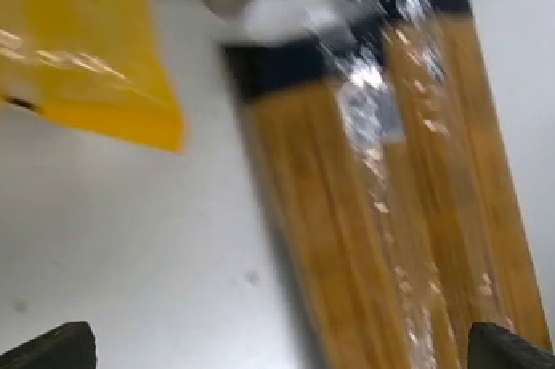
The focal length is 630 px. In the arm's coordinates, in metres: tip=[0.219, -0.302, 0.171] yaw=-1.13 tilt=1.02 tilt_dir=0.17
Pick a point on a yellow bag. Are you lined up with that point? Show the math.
Yellow bag: pixel (24, 2)
Where the gripper would land if lowered straight down: (156, 325)
Gap right in the image ~ -0.059 m
Gap up in the image ~ 0.102 m
Image right, in the arm's axes = (cos(yaw), sin(yaw)) = (cos(-1.13), sin(-1.13)) = (0.427, -0.904)
Image up, in the arm's axes = (-sin(yaw), cos(yaw)) = (0.904, 0.427)
Move = gap right * image right + gap up * image up = -0.059 * (0.427, -0.904) + 0.102 * (0.904, 0.427) = (0.067, 0.097) m
Goal = tip + move = (0.219, -0.302) + (0.067, 0.097) = (0.286, -0.205) m
Distance to move = sqrt(0.067**2 + 0.097**2) = 0.118 m
Lined up (within 0.02 m)? 0.118 >= 0.02, so no
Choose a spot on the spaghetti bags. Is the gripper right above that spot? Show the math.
Spaghetti bags: pixel (377, 243)
Where the gripper would land if lowered straight down: (156, 325)
Gap right in the image ~ 0.100 m
Gap up in the image ~ 0.038 m
Image right, in the arm's axes = (cos(yaw), sin(yaw)) = (cos(-1.13), sin(-1.13)) = (0.427, -0.904)
Image up, in the arm's axes = (-sin(yaw), cos(yaw)) = (0.904, 0.427)
Move = gap right * image right + gap up * image up = 0.100 * (0.427, -0.904) + 0.038 * (0.904, 0.427) = (0.077, -0.074) m
Goal = tip + move = (0.219, -0.302) + (0.077, -0.074) = (0.296, -0.376) m
Distance to move = sqrt(0.077**2 + (-0.074)**2) = 0.107 m
Lined up (within 0.02 m)? 0.107 >= 0.02, so no
